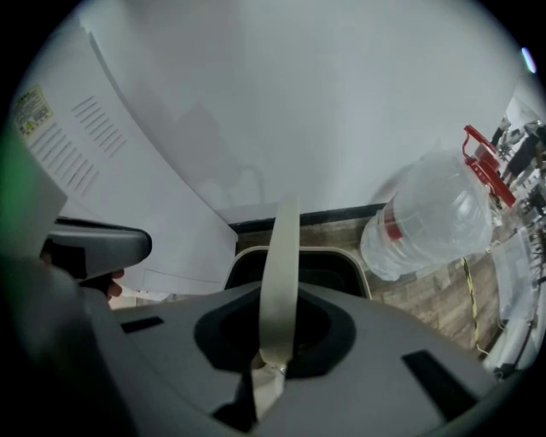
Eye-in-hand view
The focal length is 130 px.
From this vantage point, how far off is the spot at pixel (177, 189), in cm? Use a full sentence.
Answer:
The spot at pixel (177, 189) sits 28.4 cm from the camera.
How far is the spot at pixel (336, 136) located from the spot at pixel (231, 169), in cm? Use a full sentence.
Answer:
Between the spot at pixel (336, 136) and the spot at pixel (231, 169), the distance is 25.8 cm.
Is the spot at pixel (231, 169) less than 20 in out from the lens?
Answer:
Yes
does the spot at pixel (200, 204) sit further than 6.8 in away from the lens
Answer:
Yes
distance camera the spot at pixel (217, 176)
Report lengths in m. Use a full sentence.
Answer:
In camera coordinates, the spot at pixel (217, 176) has a depth of 0.314 m.
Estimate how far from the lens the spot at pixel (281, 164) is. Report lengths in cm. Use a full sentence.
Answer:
The spot at pixel (281, 164) lies at roughly 30.2 cm from the camera.
